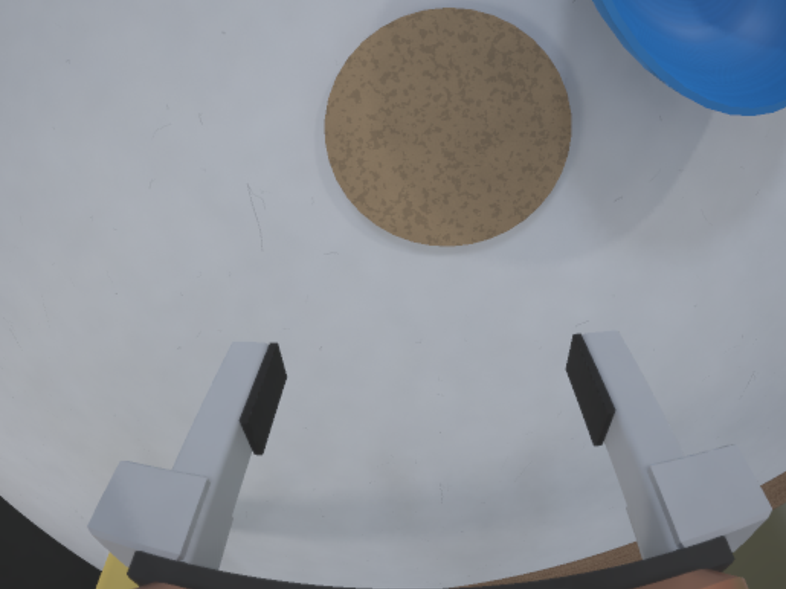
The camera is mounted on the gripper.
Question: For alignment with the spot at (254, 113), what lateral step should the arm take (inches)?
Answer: 3in left.

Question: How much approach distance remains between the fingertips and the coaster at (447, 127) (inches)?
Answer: Roughly 3in.

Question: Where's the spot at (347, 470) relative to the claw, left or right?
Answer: Left.

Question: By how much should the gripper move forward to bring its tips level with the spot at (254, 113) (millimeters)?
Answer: Roughly 91mm.

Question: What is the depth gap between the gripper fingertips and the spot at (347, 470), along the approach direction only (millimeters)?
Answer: Roughly 98mm.

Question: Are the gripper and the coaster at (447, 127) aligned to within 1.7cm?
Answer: No.

